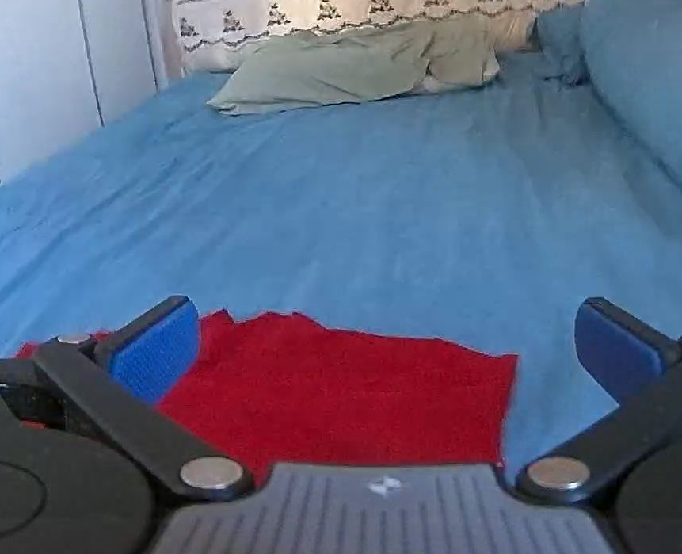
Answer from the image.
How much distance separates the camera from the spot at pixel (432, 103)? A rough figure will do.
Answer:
Roughly 111 cm.
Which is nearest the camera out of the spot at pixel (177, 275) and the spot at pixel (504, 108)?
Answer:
The spot at pixel (177, 275).
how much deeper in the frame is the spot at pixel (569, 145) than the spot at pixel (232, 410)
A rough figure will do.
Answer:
Roughly 36 cm.
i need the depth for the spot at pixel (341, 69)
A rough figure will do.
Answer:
Roughly 121 cm.
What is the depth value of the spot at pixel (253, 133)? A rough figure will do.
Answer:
Roughly 109 cm.
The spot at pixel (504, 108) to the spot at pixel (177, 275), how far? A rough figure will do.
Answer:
Roughly 67 cm.
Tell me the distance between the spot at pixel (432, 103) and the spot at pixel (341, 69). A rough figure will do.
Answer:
Roughly 23 cm.
